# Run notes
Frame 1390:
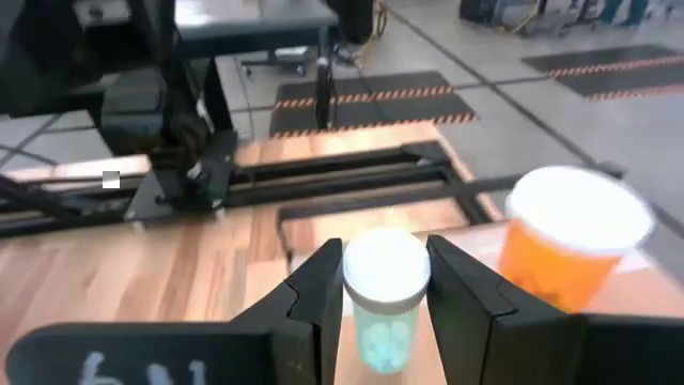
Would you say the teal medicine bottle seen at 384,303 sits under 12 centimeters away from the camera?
Yes

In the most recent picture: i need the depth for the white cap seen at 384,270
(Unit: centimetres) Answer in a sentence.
It's 10.3 centimeters away.

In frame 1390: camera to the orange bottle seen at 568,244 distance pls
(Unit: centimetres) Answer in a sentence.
It's roughly 12.1 centimeters from the lens.

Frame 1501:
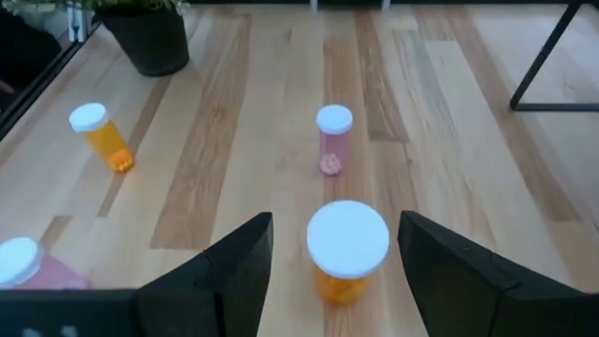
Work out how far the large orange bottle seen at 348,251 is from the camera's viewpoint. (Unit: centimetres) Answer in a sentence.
Its depth is about 17.2 centimeters.

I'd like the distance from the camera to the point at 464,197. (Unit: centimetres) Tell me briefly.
About 27.0 centimeters.

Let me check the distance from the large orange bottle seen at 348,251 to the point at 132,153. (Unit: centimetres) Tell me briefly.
23.9 centimeters

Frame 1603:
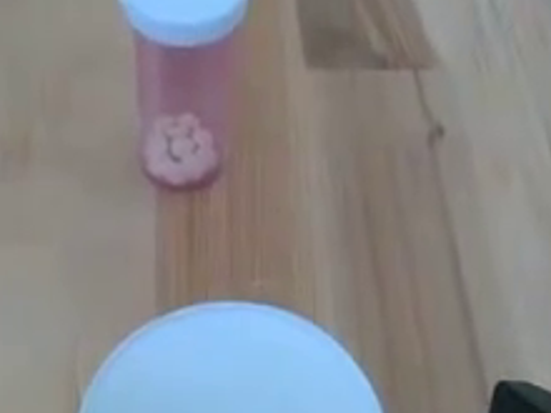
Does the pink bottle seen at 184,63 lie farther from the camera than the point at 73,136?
No

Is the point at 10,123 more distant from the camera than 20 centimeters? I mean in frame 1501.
Yes

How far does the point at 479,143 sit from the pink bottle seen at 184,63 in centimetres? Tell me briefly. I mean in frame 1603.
About 9.9 centimeters.

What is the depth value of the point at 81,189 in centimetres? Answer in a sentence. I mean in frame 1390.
I'd estimate 48.9 centimeters.

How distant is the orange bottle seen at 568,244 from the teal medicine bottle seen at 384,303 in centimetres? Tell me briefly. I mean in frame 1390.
About 7.3 centimeters, straight-line.

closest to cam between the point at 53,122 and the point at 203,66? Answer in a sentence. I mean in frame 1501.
That would be the point at 53,122.

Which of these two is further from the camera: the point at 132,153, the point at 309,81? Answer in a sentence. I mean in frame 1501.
The point at 309,81 lies farther out.

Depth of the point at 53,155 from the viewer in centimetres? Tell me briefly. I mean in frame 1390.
Depth: 238.9 centimeters.

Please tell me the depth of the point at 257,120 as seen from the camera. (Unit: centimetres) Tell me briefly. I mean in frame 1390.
254.4 centimeters from the camera.

